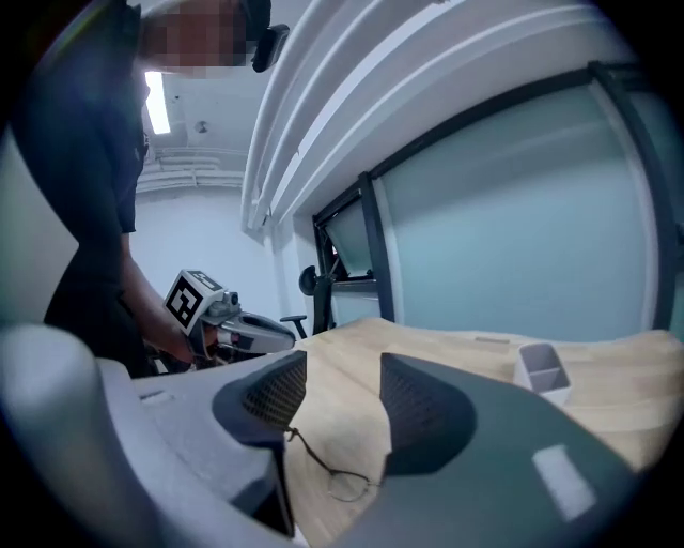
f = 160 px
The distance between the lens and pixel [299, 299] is 2.023 meters.
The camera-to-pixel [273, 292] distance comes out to 2.559 meters.
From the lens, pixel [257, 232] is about 2.546 meters away.
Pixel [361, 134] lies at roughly 0.810 meters from the camera.
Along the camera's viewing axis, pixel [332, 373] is 0.464 meters out.
